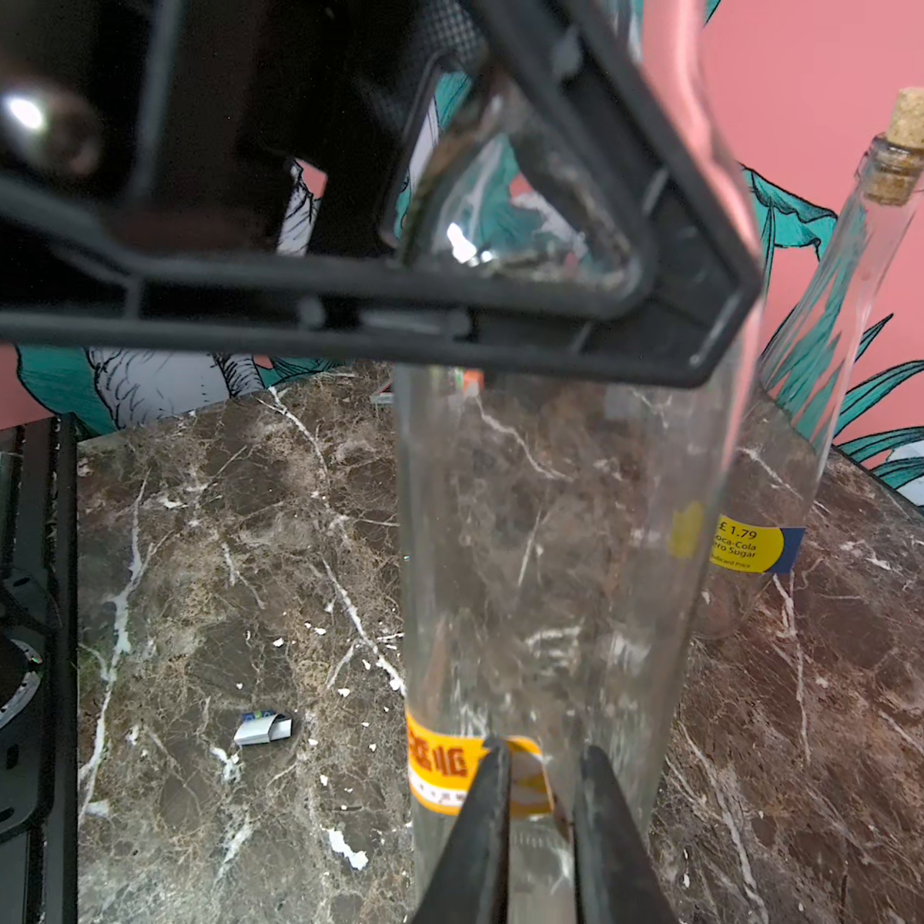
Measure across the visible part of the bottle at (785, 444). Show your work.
True size ~ 33.6 cm
Opposite edges: (717, 638), (910, 89)
Size in the image = sqrt((910 - 717)**2 + (638 - 89)**2) = 582 px
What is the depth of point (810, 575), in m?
0.459
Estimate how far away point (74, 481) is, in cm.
49.9
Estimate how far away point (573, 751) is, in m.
0.089
